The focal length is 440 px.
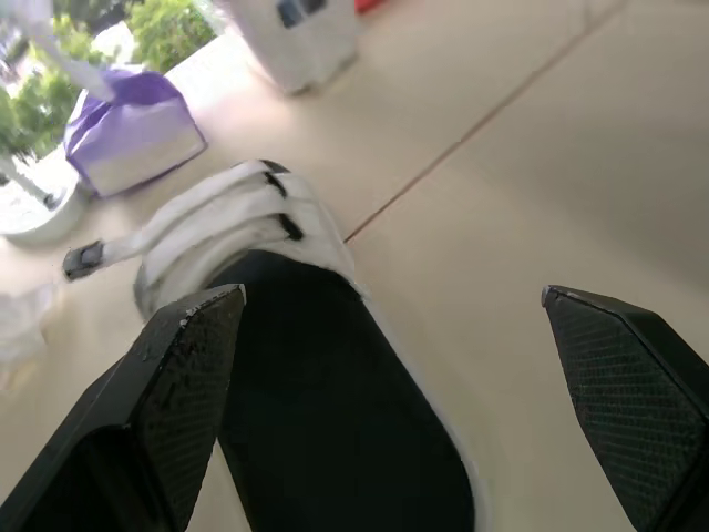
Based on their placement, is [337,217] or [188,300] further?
[337,217]

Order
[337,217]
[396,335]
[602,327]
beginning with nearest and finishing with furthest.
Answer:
[602,327] < [396,335] < [337,217]

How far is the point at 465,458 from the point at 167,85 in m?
0.34

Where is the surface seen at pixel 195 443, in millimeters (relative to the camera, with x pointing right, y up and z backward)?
(-26, -29, -71)

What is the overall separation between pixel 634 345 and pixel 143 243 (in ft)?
0.66

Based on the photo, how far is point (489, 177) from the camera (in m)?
0.25

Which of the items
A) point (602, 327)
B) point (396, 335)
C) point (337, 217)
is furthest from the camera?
point (337, 217)

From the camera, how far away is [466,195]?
24.4 centimetres

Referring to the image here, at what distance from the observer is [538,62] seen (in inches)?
11.52

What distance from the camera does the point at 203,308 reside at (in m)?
0.08

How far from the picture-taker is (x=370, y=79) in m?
0.35

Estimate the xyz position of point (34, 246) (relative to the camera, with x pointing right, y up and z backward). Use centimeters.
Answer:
(-27.7, 1.7, -37.2)

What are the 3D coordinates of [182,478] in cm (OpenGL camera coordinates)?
(-2.7, -3.3, -6.6)

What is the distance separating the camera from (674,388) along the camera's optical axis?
0.198 feet

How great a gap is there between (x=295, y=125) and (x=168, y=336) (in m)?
0.31

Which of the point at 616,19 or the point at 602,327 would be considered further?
the point at 616,19

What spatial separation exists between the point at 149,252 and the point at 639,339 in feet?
0.64

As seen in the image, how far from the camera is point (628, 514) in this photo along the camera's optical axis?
0.07 meters

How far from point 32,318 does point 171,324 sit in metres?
0.28

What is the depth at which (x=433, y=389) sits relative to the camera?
0.17 meters

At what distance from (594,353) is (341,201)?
208 millimetres

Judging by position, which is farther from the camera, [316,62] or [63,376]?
[316,62]

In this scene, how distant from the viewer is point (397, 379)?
0.17 meters
